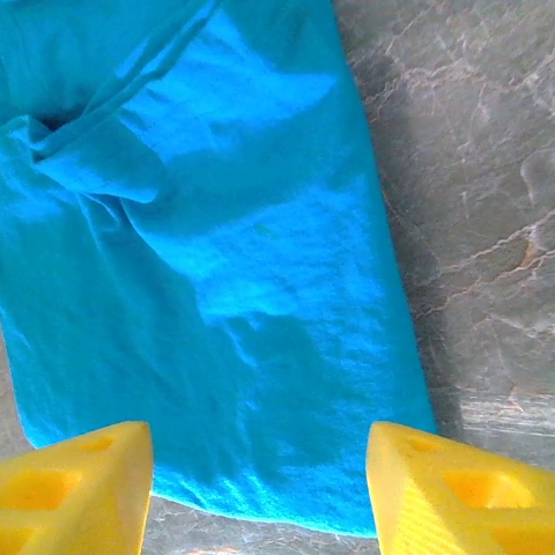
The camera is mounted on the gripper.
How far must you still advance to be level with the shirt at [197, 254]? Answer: 9.2 centimeters
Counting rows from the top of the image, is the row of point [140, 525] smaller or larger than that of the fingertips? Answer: larger
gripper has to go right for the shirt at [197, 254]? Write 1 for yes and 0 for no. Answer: 0
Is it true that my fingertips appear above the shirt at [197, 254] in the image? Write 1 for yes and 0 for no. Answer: 0
